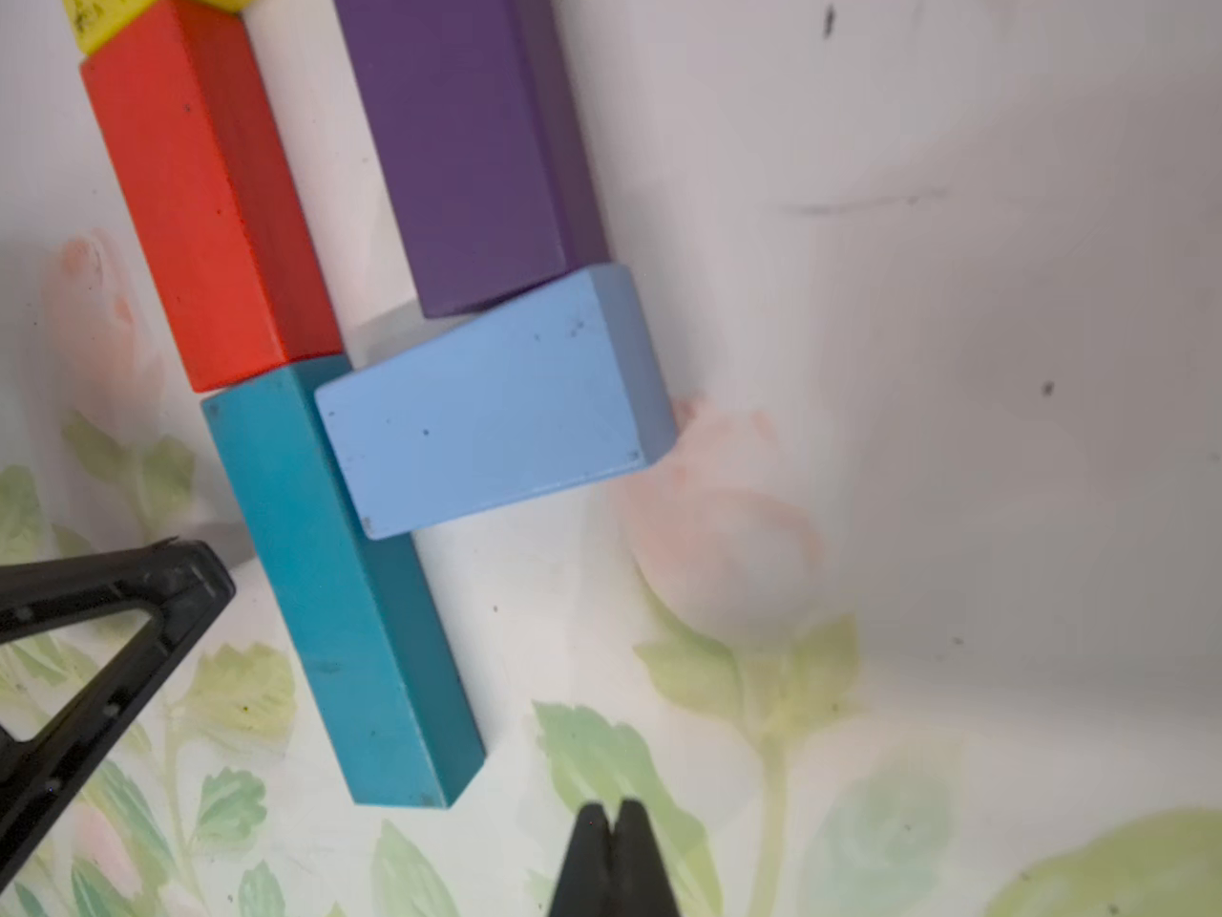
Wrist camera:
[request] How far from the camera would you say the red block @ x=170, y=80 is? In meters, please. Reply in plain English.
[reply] Maybe 0.112 m.
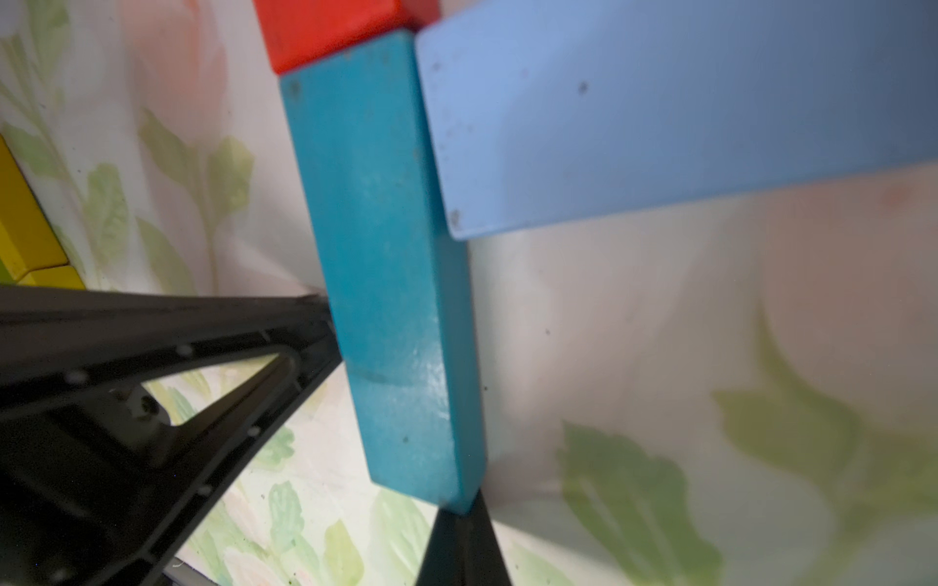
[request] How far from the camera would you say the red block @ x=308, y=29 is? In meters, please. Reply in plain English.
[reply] Maybe 0.057 m.
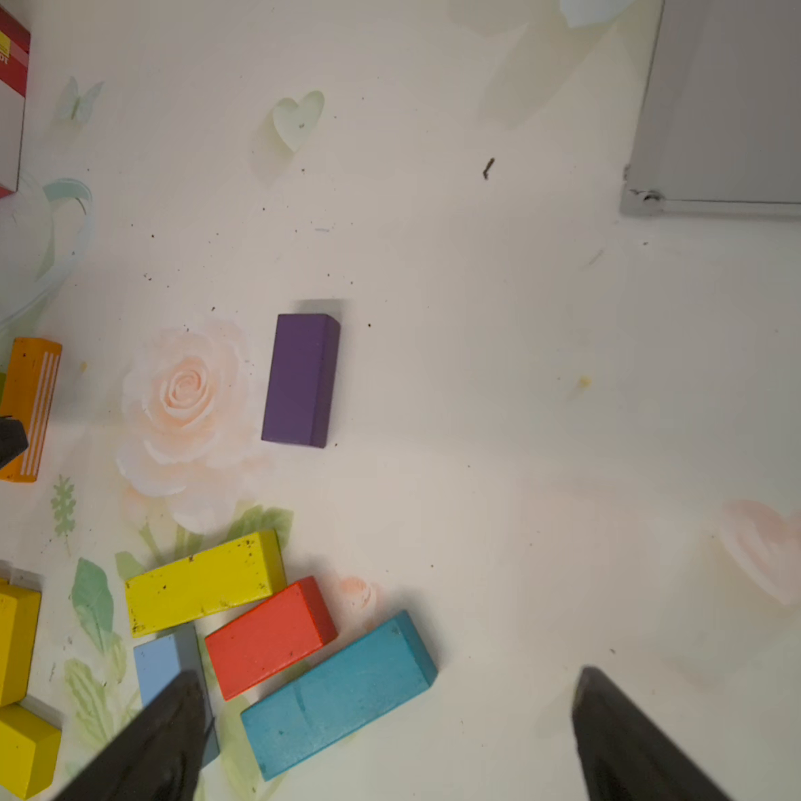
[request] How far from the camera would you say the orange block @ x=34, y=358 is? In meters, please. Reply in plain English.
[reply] Maybe 0.299 m.
